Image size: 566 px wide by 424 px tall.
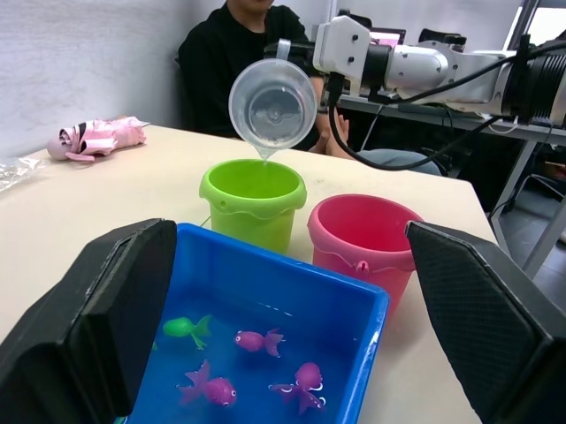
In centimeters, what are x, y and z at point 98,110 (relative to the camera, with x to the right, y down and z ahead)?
(-40.3, -22.6, 77.5)

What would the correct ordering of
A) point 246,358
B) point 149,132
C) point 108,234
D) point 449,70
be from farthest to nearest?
point 149,132 > point 449,70 > point 246,358 > point 108,234

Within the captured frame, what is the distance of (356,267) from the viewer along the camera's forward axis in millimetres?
274

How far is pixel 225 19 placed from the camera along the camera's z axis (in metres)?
0.94

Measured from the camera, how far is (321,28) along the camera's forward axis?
357mm

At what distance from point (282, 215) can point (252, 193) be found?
8.6 cm

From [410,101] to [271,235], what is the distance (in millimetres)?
207

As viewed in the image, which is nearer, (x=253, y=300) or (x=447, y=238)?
(x=447, y=238)

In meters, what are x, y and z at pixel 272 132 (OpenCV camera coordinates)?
(-0.007, -0.088, 0.388)

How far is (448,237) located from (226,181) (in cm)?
34.6

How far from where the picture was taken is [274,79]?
0.35m

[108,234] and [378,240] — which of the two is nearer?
[108,234]

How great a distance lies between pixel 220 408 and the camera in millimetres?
234

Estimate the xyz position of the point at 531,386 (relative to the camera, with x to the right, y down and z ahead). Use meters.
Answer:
(0.043, 0.030, 0.058)

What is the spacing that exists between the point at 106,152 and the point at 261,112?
0.40 meters

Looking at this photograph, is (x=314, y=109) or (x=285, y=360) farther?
(x=314, y=109)

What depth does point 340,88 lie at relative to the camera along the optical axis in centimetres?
38.1

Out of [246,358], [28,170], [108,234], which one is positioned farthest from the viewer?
[28,170]

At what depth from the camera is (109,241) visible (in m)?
0.07

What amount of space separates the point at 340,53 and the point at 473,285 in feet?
1.11

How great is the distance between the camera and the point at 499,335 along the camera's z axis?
0.06 metres

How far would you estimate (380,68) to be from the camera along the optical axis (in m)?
0.36

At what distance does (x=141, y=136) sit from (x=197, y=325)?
1.724ft
